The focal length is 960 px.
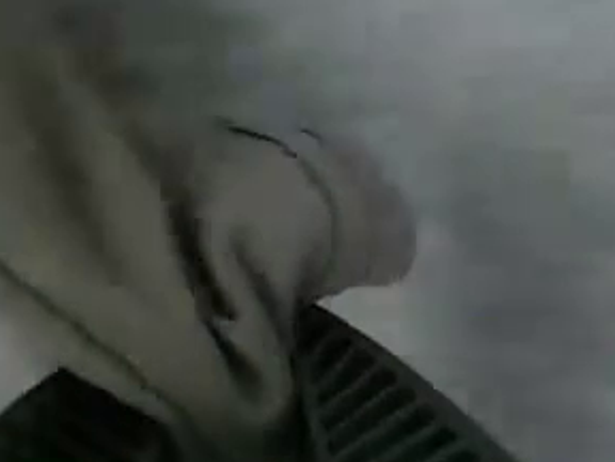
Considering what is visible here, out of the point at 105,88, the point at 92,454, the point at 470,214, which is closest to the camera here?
the point at 92,454

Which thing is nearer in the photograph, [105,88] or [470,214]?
[105,88]

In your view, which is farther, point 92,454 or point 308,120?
point 308,120

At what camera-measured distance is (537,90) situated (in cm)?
32.1

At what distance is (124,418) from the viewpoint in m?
0.107

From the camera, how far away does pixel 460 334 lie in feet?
1.073

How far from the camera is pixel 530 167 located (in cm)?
32.5

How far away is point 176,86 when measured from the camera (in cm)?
28.6

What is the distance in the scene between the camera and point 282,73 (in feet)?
0.967

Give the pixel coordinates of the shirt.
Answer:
(107,214)

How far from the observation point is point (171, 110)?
287 millimetres

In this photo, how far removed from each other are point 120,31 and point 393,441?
8.02 inches

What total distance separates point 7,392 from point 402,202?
133mm

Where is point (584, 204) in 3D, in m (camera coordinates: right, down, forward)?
(0.096, -0.009, 0.333)

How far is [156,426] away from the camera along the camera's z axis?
0.352ft

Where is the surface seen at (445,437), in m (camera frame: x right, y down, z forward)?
(0.015, 0.022, 0.104)

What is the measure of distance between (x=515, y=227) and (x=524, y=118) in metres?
0.037
